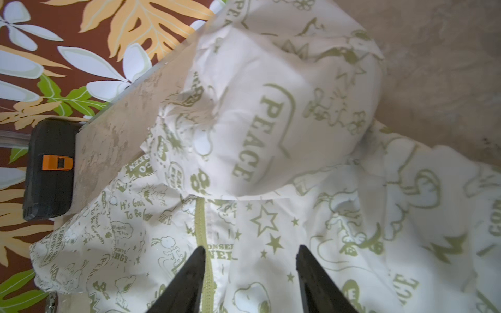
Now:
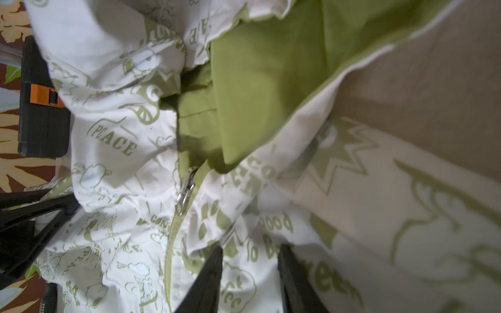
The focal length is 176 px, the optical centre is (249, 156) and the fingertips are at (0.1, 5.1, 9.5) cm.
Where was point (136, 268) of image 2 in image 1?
[165, 240]
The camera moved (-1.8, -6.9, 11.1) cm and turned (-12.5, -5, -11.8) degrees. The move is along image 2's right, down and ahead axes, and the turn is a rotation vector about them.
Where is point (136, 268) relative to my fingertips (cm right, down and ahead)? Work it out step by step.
Match in image 1: (165, 240)
Lens distortion: small
Without the rotation = (165, 240) rotated by (12.5, 5, 11.8) degrees = (178, 180)
Shift in y = 180 - 268 = -88 px
Pixels from centre = 180 - 156 = 24 px
Depth = (focal length · move down - pixels from centre · move ahead) / shift = (176 · (-6.9) - 24 · 11.1) / (-88) = (-1214.4 - 266.4) / (-88) = -1480.8 / (-88) = 16.8 cm
Right of the camera ≈ -10.9 cm
Down from the camera ≈ 10.0 cm
Offset = (right, down, depth) - fingertips = (-10.9, 10.0, 16.8) - (0.1, 5.1, 9.5) = (-11.0, 4.9, 7.3) cm
Would the fingertips close on that exact spot? no
